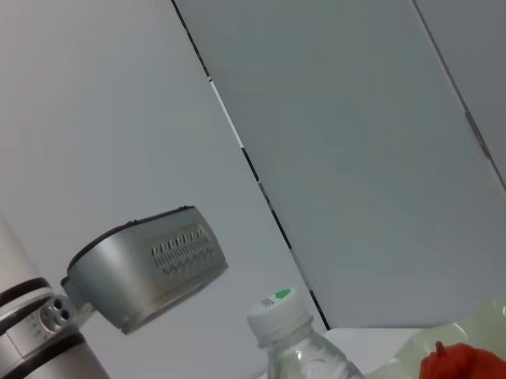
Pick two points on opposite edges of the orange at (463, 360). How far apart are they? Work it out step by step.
True size ≈ 5.6 cm
Opposite edges: (422, 360), (503, 360)
Size in the image = 503 - 422 = 81 px
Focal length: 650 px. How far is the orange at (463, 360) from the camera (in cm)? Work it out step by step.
Distance from the camera = focal length × true size / size in the image = 650 × 5.6 / 81 = 44.9 cm
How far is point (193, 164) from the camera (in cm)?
88.4
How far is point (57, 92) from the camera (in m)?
0.82
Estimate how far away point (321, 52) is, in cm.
71.6
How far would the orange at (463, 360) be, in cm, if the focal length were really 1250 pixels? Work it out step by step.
Distance from the camera = focal length × true size / size in the image = 1250 × 5.6 / 81 = 86.4 cm
